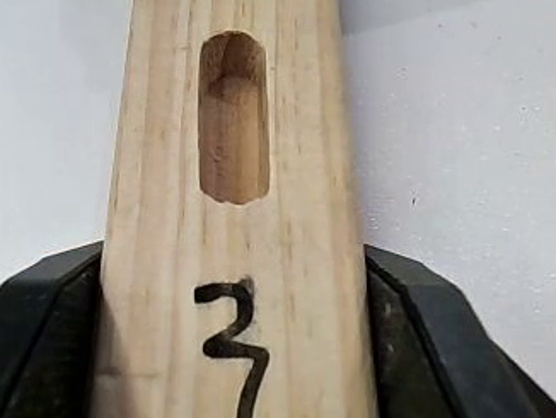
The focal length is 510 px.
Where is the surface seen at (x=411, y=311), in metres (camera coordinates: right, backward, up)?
(0.019, -0.073, -0.014)

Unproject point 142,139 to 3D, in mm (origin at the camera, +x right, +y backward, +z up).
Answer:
(-25, -94, 13)

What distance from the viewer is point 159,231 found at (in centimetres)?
8.5

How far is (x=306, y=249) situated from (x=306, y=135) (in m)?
0.02

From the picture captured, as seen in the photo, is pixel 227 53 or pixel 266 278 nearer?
pixel 266 278

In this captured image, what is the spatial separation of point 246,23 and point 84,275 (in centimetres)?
6.2

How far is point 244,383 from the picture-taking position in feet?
0.24

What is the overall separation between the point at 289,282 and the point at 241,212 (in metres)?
0.01

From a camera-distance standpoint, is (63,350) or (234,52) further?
(234,52)

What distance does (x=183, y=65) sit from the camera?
0.337 ft

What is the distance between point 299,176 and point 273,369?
33mm

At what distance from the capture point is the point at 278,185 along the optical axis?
9.0cm

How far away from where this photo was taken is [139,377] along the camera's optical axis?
0.07m

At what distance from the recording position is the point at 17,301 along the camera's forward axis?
68mm

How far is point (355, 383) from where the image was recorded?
0.245 feet

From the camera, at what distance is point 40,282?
0.232 feet

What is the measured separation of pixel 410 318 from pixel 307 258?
1.9cm

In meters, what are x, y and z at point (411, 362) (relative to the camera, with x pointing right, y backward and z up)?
(0.018, -0.070, -0.020)

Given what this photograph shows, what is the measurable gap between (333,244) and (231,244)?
17 millimetres

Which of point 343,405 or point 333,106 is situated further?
point 333,106

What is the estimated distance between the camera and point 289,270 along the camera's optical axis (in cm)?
8.2
